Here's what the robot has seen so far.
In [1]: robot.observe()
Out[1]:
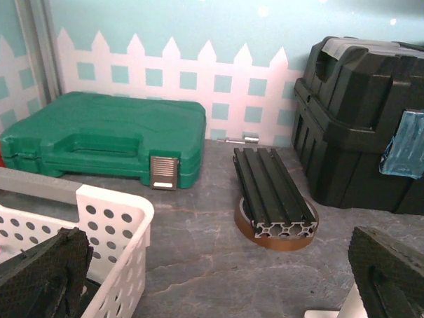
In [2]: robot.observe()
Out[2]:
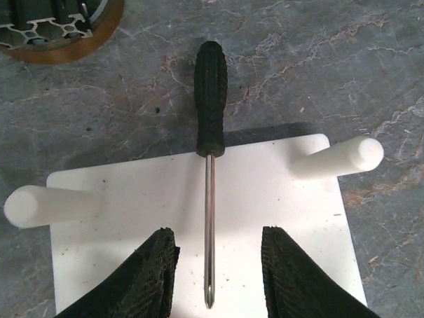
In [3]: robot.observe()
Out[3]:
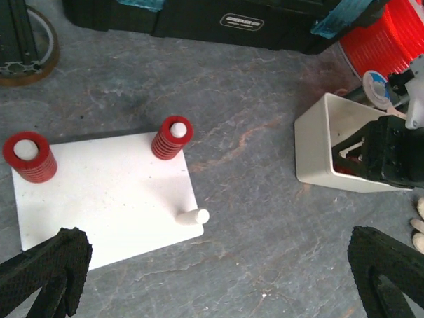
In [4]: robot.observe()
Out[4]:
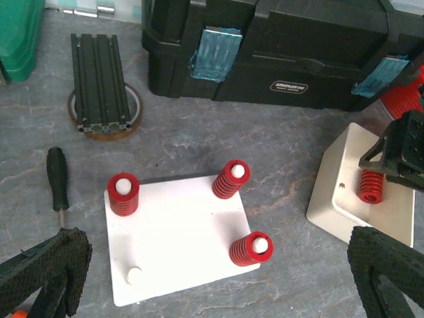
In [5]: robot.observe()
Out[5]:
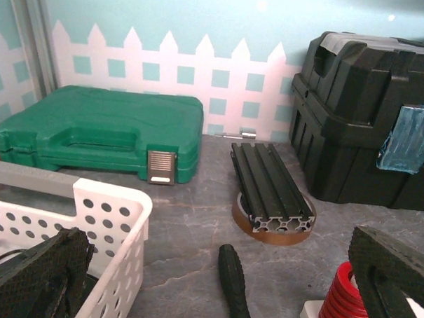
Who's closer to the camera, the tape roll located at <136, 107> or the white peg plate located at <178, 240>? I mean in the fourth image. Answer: white peg plate
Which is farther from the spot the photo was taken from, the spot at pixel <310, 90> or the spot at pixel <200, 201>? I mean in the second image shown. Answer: spot at pixel <310, 90>
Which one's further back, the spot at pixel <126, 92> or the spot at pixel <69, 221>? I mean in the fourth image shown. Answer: spot at pixel <126, 92>
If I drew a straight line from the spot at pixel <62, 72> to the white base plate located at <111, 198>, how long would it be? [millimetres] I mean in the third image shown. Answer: 150
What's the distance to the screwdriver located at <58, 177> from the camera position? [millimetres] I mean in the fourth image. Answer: 305
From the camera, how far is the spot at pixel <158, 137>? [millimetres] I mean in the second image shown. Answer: 170
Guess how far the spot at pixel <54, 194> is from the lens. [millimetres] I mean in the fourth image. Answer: 299
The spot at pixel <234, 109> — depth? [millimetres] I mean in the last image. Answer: 495
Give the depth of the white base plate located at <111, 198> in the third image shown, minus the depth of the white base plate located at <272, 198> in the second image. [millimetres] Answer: 117
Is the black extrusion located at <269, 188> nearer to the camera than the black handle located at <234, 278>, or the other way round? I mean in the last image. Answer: black handle
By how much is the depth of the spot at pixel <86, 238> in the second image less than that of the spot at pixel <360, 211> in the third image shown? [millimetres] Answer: 265
